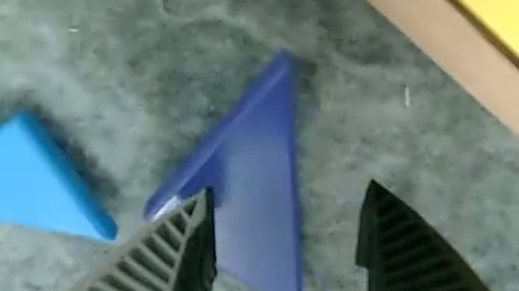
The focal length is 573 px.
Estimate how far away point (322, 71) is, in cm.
12.2
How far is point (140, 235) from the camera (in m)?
0.11
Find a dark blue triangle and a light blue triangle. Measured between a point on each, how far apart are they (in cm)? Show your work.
Dark blue triangle: at (250, 190), depth ≈ 13.0 cm
Light blue triangle: at (6, 188), depth ≈ 12.6 cm
Difference in the image plane ≈ 5.3 cm
Depth difference = 13.0 - 12.6 = 0.4 cm
Straight-line distance = √(difference in the image plane² + depth difference²) = √(5.3² + 0.4²) = 5.3 cm
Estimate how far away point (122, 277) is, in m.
0.10
